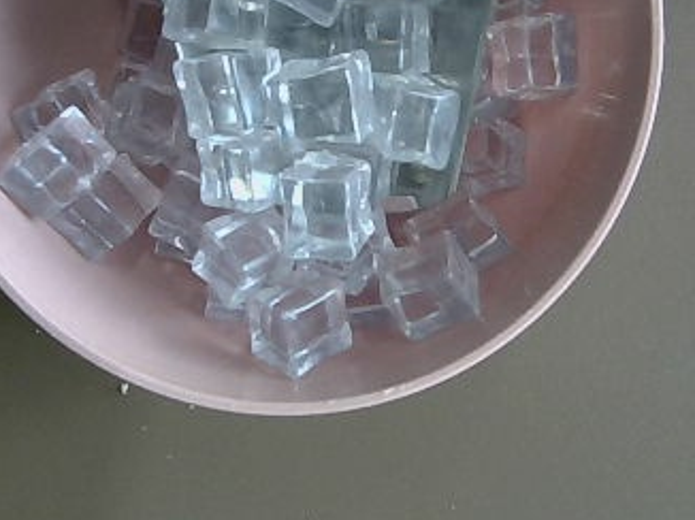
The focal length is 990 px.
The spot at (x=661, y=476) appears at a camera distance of 0.38 m.
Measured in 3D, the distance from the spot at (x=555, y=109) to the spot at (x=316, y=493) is 0.17 m.
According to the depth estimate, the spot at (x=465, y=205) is 0.30 m from the camera.
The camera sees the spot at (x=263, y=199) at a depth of 0.28 m.
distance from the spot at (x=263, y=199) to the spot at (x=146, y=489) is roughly 0.15 m
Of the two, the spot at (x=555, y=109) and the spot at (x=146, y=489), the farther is the spot at (x=146, y=489).
